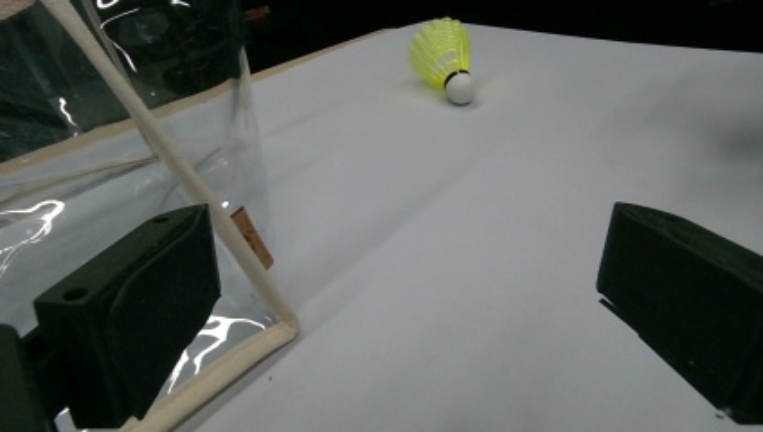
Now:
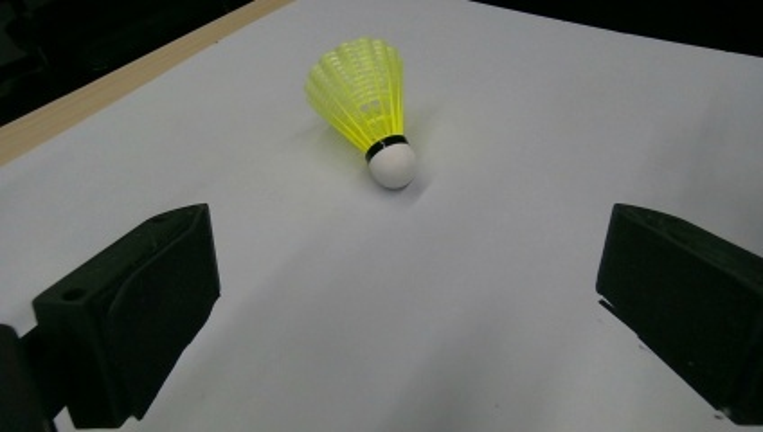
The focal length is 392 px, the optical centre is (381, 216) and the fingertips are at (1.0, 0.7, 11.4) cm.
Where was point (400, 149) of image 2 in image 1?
[465, 76]
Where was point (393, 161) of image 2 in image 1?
[461, 82]
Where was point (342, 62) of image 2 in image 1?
[433, 29]
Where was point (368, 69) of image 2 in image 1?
[448, 33]
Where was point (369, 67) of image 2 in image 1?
[449, 32]
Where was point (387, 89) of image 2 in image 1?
[460, 45]
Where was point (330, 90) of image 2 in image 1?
[424, 47]
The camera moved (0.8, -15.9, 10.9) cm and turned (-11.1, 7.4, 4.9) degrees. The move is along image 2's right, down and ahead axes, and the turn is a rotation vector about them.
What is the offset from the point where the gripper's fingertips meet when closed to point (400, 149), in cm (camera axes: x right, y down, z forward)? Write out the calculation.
Same point in image 1: (465, 76)
Lens distortion: small
With the camera's turn undone = (465, 76) rotated by (11.1, -7.4, -4.9) degrees = (402, -19)
Disparity in y = -19 - 149 = -168 px
Pixels from centre = -19 - 216 = -235 px
Depth = (focal length * move down - pixels from centre * move ahead) / disparity = (392 * (-15.9) - (-235) * 10.9) / (-168) = (-6232.8 - (-2561.5)) / (-168) = -3671.3 / (-168) = 21.9 cm
Right of the camera = (x - centre x) * depth / focal length = (400 - 381) * 21.9 / 392 = 1.1 cm
Down from the camera = (y - centre y) * depth / focal length = (149 - 216) * 21.9 / 392 = -3.7 cm
From the fingertips = (right, down, depth) - fingertips = (1.1, -3.7, 21.9) - (1.0, 0.7, 11.4) = (0.1, -4.4, 10.5) cm
If I closed now, would that point be between the fingertips? no
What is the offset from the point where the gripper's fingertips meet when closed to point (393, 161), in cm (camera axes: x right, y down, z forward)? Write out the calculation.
Same point in image 1: (461, 82)
Lens distortion: small
With the camera's turn undone = (461, 82) rotated by (11.1, -7.4, -4.9) degrees = (398, -12)
Disparity in y = -12 - 161 = -173 px
Pixels from centre = -12 - 216 = -228 px
Depth = (focal length * move down - pixels from centre * move ahead) / disparity = (392 * (-15.9) - (-228) * 10.9) / (-173) = (-6232.8 - (-2485.2)) / (-173) = -3747.6 / (-173) = 21.7 cm
Right of the camera = (x - centre x) * depth / focal length = (393 - 381) * 21.7 / 392 = 0.7 cm
Down from the camera = (y - centre y) * depth / focal length = (161 - 216) * 21.7 / 392 = -3.0 cm
From the fingertips = (right, down, depth) - fingertips = (0.7, -3.0, 21.7) - (1.0, 0.7, 11.4) = (-0.3, -3.7, 10.3) cm
If I closed now, would that point be between the fingertips? no
